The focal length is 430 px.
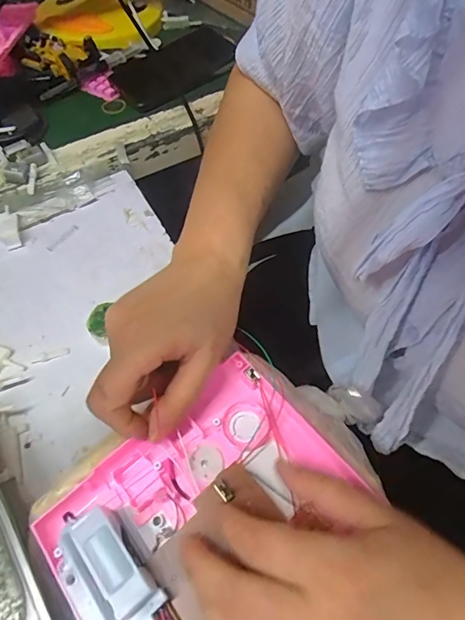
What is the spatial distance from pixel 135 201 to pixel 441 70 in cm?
31.6

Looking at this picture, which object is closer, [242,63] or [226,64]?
[242,63]

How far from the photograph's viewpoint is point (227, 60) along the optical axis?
55.3cm

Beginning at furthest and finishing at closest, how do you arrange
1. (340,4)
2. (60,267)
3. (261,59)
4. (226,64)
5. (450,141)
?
(226,64) > (60,267) > (261,59) > (340,4) > (450,141)

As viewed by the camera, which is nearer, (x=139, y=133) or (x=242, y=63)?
(x=242, y=63)

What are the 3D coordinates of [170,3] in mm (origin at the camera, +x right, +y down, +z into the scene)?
(-98, -480, 634)

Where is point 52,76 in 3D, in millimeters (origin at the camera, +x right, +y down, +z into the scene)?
(-246, -320, 557)

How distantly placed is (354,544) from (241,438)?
9.9 cm

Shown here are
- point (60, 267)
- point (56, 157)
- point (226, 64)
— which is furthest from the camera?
point (226, 64)

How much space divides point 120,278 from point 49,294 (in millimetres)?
65

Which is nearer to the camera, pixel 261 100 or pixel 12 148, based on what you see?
pixel 261 100

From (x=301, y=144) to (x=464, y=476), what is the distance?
0.982ft

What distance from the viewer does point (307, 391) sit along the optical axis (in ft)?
1.019

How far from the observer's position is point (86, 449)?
31.8cm

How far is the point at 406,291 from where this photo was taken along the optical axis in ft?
0.814

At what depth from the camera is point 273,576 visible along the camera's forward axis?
0.677 feet

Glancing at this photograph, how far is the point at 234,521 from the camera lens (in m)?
0.228

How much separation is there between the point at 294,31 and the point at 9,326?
12.54 inches

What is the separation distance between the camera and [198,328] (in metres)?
0.258

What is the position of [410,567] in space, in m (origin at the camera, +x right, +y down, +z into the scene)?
(0.079, 0.113, 0.203)

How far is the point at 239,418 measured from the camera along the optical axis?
0.295 metres

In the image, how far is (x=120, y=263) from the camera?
40.2 centimetres

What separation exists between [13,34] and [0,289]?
0.403m
